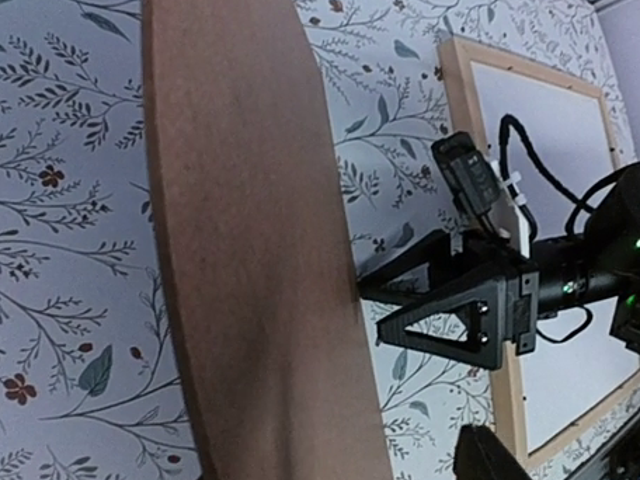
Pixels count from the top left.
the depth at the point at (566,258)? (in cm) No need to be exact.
31 cm.
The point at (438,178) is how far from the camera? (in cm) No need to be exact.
42 cm.
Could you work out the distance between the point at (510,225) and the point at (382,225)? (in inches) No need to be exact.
4 in.
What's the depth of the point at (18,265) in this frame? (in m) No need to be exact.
0.24 m.
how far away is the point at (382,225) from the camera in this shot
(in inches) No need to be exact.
15 in.
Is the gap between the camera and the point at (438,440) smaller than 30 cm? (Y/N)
N.
